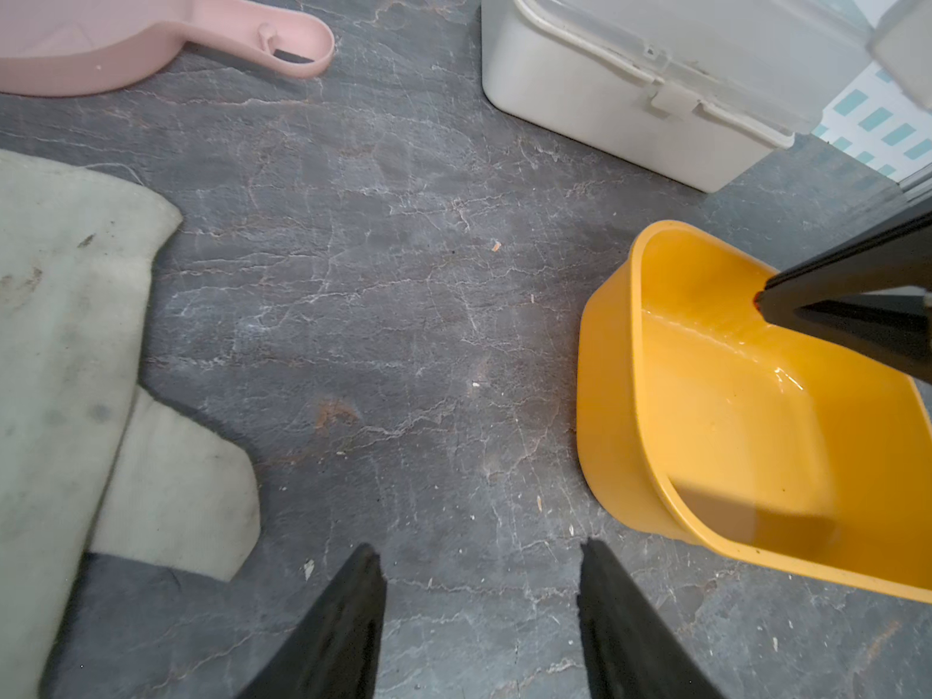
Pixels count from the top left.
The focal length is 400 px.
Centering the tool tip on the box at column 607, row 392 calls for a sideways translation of 2.6 in to the right.
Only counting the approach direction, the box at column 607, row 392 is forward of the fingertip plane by 4.0 in.
